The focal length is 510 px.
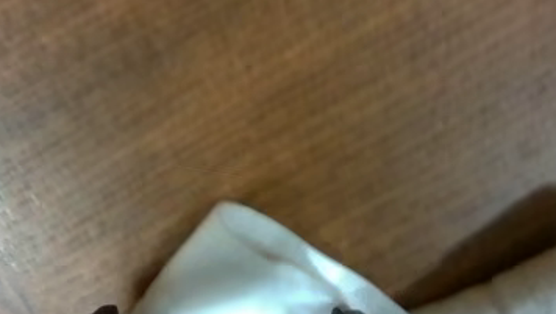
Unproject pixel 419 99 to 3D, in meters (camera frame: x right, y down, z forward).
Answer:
(0.025, -0.010, 0.093)

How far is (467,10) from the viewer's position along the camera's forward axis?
90mm

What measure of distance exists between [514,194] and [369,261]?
0.030 meters

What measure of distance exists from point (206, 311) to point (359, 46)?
57 mm

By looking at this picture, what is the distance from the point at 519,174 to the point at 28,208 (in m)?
0.093

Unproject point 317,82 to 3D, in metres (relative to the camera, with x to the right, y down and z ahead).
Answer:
(0.007, -0.014, 0.092)

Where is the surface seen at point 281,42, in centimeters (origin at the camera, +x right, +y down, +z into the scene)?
(0.1, -2.0, 9.1)

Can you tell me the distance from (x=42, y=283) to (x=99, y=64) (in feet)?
0.150

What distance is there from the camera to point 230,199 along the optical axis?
9.6 centimetres

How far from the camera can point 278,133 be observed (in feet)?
0.308

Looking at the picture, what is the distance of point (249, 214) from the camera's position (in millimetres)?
96

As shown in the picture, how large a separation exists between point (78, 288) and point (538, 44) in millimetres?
97

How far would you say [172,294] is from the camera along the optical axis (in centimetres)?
9.7

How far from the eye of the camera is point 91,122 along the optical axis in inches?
3.62

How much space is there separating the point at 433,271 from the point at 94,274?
0.066m

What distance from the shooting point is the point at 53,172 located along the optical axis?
94 mm

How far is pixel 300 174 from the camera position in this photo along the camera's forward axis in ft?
0.314

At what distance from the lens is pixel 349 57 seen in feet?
0.300
